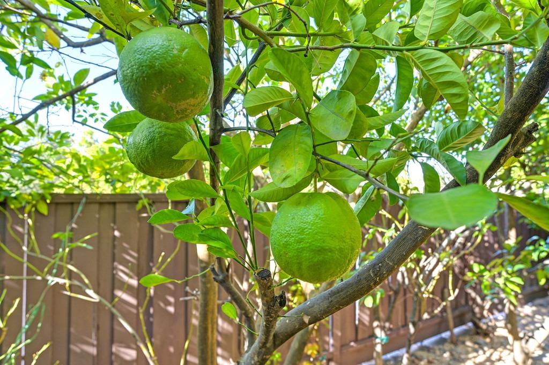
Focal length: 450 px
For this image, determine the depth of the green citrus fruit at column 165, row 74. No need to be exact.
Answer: Somewhere near 0.40 m.
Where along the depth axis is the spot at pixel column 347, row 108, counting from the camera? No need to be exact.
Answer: Approximately 0.41 m.
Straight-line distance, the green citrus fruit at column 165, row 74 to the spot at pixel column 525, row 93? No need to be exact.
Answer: roughly 0.37 m
